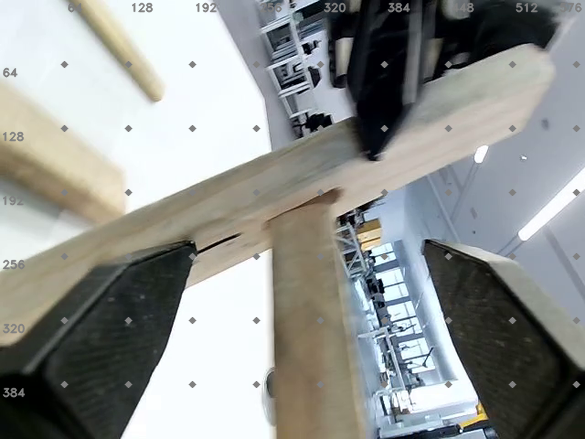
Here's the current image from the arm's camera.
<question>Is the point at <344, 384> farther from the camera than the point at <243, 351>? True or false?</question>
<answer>False</answer>
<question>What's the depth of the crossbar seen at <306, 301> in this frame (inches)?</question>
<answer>3.9 inches</answer>
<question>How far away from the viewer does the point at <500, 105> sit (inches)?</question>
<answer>4.0 inches</answer>
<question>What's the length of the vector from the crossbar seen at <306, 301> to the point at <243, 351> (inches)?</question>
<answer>9.1 inches</answer>
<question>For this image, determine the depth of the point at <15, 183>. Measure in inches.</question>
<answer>5.6 inches</answer>
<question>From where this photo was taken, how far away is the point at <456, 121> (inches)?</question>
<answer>4.0 inches</answer>
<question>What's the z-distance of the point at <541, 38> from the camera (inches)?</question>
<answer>4.1 inches</answer>
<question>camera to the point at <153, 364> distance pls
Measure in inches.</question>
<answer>2.8 inches</answer>
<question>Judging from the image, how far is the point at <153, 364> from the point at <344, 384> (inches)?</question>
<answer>2.2 inches</answer>
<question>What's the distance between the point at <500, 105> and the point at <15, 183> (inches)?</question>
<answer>8.9 inches</answer>
